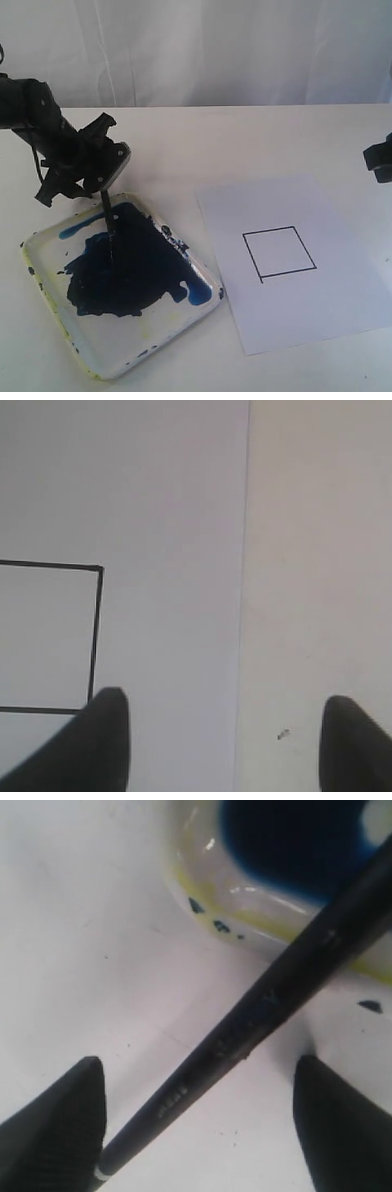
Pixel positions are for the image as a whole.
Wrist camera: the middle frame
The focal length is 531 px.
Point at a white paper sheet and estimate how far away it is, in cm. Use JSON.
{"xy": [171, 487], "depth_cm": 32.8}
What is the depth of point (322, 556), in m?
0.320
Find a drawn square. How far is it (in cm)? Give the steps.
Location: (20, 637)
Endpoints: (11, 713), (19, 561)
Size in pixels = sqrt((19 - 11)**2 + (713 - 561)**2) = 152 px
True size ~ 8.8 cm
Depth = focal length * true size / size in pixels = 531 * 8.8 / 152 = 30.7 cm
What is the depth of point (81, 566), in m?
0.313
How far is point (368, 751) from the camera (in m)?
0.092
